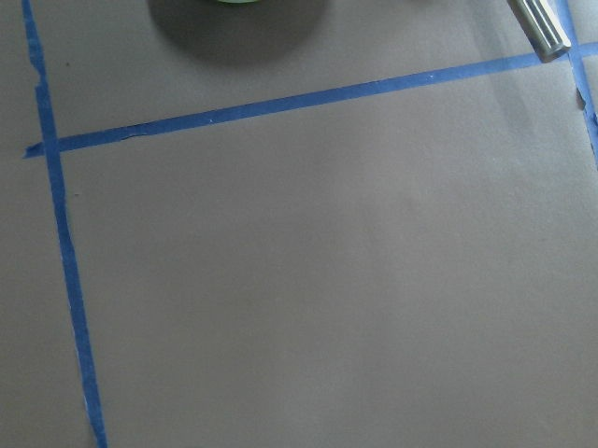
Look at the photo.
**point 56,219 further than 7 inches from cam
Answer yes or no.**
yes

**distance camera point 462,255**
~12.6 inches

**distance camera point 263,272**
~12.2 inches

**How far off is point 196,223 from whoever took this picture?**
~12.2 inches

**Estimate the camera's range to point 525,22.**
~11.2 inches

